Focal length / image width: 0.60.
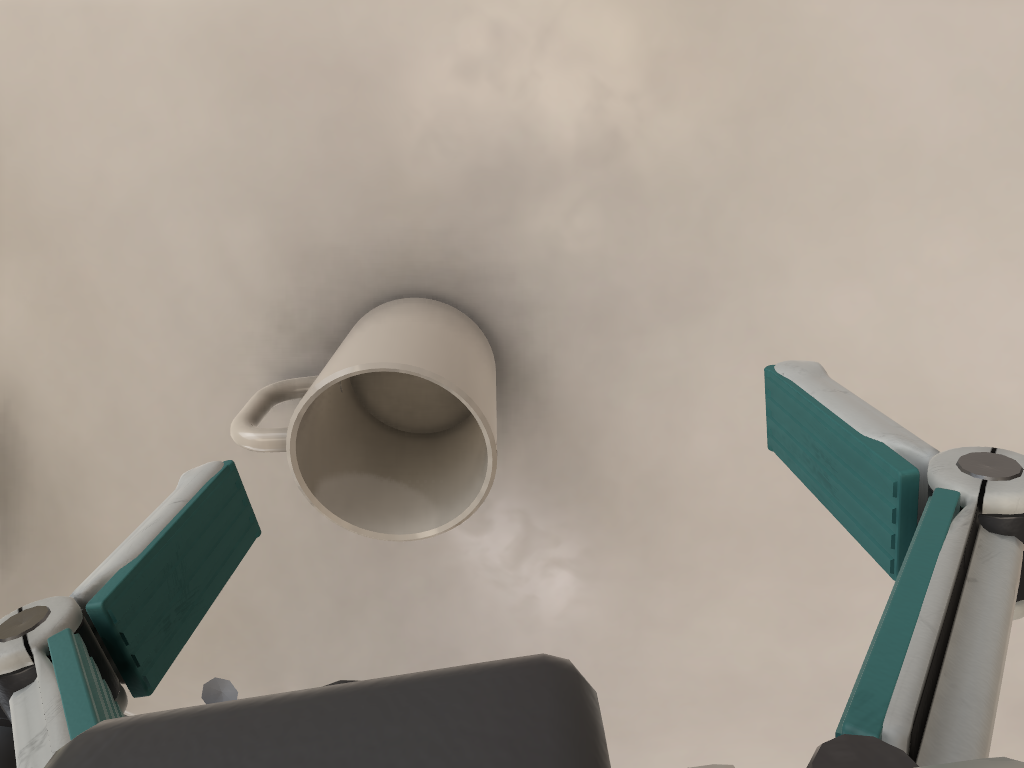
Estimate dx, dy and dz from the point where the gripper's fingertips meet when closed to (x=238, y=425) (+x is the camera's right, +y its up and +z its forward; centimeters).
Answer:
(-12.1, 0.0, 11.2)

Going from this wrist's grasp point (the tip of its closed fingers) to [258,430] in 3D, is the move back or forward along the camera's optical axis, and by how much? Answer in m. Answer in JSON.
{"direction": "forward", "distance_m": 0.107}

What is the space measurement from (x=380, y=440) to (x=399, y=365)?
4.29 inches

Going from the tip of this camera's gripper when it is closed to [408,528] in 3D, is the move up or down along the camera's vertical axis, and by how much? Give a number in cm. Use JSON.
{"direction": "down", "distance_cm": 4.8}

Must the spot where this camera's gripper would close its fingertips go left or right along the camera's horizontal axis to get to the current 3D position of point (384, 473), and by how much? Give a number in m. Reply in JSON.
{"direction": "left", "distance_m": 0.063}

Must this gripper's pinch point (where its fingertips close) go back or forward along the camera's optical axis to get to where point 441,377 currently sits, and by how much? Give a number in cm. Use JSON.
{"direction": "forward", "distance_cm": 7.9}

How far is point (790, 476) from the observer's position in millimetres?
387

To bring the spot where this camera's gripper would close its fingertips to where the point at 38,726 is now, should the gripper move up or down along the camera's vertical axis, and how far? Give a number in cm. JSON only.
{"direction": "down", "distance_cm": 3.6}

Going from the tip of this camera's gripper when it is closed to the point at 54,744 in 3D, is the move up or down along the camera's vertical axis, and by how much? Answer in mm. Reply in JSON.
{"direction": "down", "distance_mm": 32}

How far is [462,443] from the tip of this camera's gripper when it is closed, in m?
0.169

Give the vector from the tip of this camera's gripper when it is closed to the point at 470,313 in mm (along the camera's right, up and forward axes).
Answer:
(-19, 57, 168)

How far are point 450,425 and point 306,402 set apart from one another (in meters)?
0.120

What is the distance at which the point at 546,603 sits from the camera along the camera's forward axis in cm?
43.0

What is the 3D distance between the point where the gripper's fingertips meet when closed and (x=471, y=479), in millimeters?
128

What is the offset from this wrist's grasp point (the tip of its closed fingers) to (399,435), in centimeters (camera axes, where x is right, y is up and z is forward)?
(-6.2, -1.1, 18.7)

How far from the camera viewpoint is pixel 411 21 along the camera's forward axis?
28.0 cm

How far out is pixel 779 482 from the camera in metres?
0.389

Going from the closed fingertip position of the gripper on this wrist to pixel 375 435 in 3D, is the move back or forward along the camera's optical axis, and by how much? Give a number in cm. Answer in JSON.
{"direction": "forward", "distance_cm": 17.5}

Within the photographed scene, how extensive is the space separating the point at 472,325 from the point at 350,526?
0.119 meters

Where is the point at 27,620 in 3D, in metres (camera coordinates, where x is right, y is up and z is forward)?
(-0.089, -0.043, 0.115)
